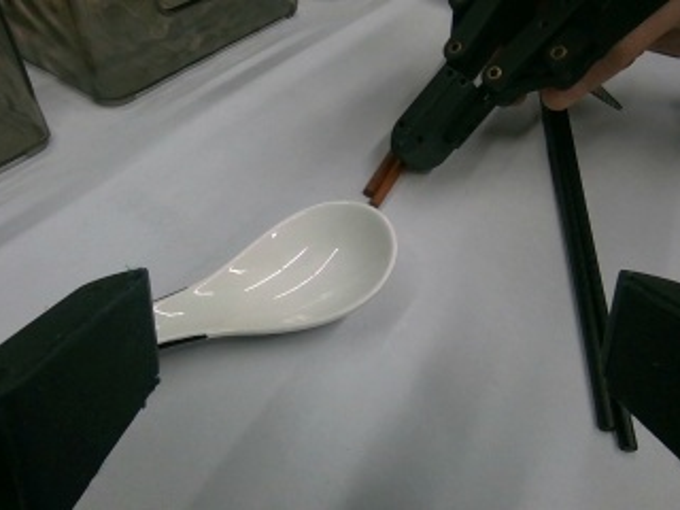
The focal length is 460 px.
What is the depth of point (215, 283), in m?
0.144
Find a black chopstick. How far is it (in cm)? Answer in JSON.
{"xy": [610, 415], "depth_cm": 14.5}
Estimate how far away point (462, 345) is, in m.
0.157
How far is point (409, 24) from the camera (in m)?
0.306
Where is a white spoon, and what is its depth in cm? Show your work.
Location: (311, 270)
Endpoints: (204, 337), (387, 222)
Size in pixels = sqrt((387 - 204)^2 + (337 - 222)^2) = 216 px
Physical size ≈ 6.8 cm
Distance from the camera = focal length * physical size / size in pixels = 460 * 6.8 / 216 = 14.5 cm
